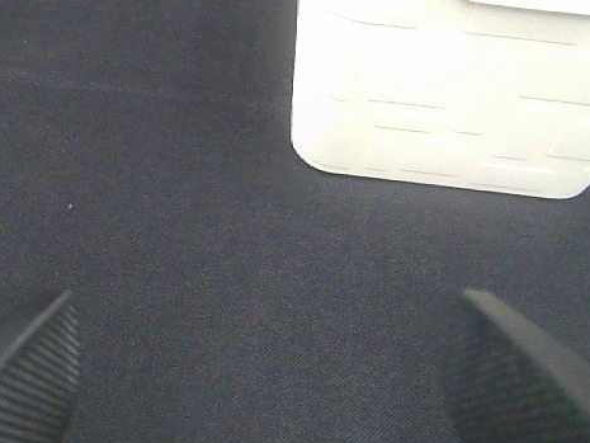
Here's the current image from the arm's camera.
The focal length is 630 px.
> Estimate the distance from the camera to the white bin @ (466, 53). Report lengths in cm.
33.7 centimeters.
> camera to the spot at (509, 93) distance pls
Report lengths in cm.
36.1 centimeters.
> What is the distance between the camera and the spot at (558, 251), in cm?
43.1 centimeters.
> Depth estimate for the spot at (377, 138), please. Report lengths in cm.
40.6 centimeters.
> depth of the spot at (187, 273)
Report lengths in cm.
39.2 centimeters.
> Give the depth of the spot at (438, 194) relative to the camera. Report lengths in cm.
44.7 centimeters.
